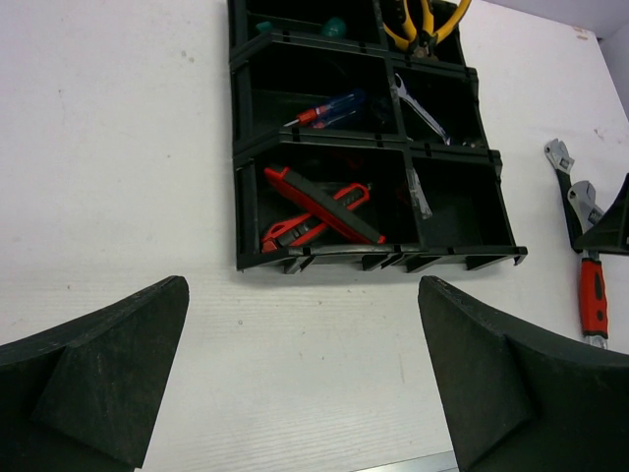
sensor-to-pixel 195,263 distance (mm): 374
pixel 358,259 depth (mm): 409
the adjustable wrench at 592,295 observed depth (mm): 513
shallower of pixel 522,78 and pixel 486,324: pixel 486,324
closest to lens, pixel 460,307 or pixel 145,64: pixel 460,307
